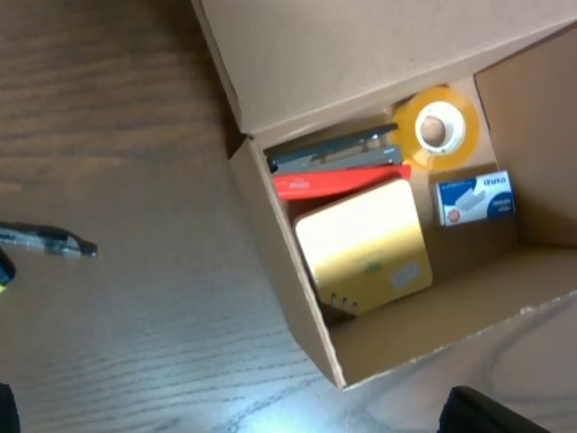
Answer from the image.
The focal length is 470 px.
> Hit the tape roll from its left side, as seen in the image: would it move toward the picture's middle?
no
> Turning the image 90 degrees clockwise, in which half would the tape roll land, top or bottom?
bottom
